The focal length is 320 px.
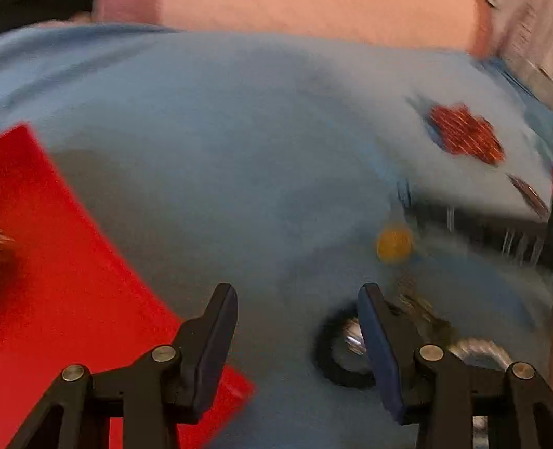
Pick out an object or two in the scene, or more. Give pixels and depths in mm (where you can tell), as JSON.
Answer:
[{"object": "black ring", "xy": [337, 355]}, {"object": "red tray", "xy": [57, 308], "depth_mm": 144}, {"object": "pendant", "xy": [395, 243], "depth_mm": 211}]

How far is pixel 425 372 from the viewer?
0.068 metres

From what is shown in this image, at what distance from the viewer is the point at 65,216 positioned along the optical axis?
0.178 metres

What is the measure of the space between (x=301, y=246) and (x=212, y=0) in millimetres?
392

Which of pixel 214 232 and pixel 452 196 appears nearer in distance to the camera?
pixel 214 232

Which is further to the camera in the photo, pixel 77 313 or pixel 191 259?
pixel 191 259

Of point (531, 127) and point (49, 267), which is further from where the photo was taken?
point (531, 127)

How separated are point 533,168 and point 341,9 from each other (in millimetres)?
389

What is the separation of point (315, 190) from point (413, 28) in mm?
484

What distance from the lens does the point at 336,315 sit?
17.8cm

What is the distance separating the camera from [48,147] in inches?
8.26

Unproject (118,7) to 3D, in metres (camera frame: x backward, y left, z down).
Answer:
(-0.350, 0.242, -0.316)

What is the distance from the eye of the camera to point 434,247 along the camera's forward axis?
0.223 meters

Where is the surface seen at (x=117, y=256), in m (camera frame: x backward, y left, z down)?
(-0.143, 0.079, 0.017)

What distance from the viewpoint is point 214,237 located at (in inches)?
7.75

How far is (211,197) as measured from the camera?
0.214 m

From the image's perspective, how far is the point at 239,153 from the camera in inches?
9.57

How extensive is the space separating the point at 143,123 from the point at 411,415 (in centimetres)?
26.8
